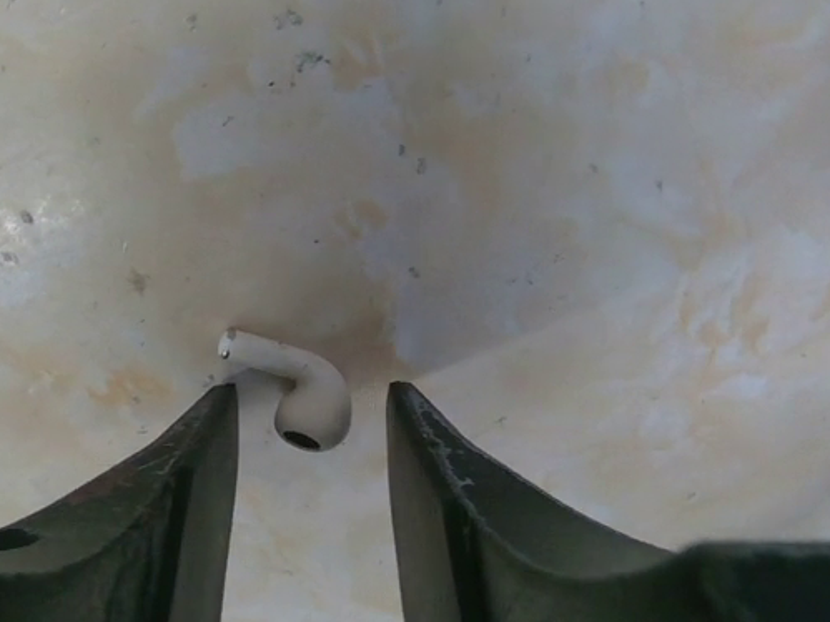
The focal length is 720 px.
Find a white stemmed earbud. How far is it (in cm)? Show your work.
Pixel: (311, 413)
Endpoints: (261, 338), (339, 442)
Size in the image = sqrt((339 - 261)**2 + (442 - 338)**2) = 130 px
Actual size ~ 2.6 cm
Distance from the camera = focal length * actual size / size in the image = 720 * 2.6 / 130 = 14.4 cm
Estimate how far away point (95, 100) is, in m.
0.114
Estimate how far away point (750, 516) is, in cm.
20.8
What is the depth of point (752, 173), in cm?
14.3
